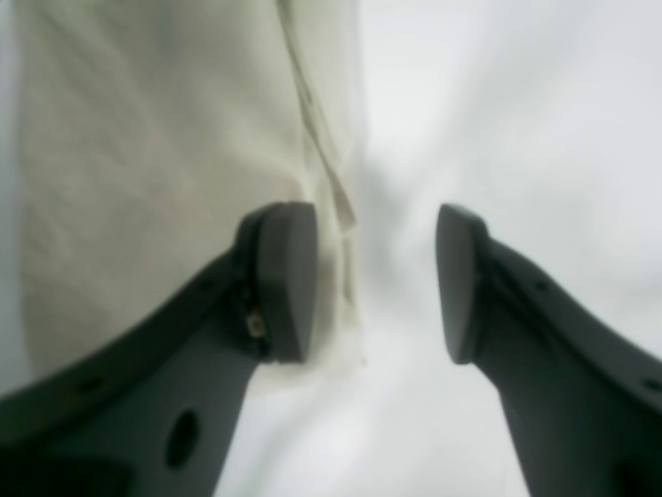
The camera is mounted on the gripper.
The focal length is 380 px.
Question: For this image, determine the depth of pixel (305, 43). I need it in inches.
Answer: Maybe 8.0 in.

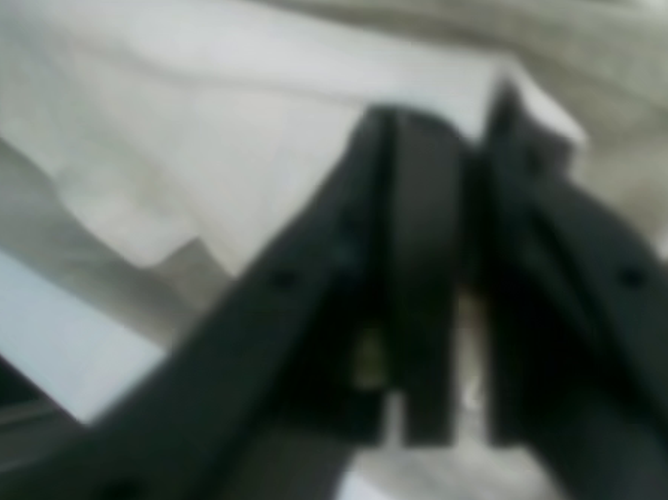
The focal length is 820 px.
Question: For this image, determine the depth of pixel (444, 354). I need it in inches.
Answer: Maybe 3.7 in.

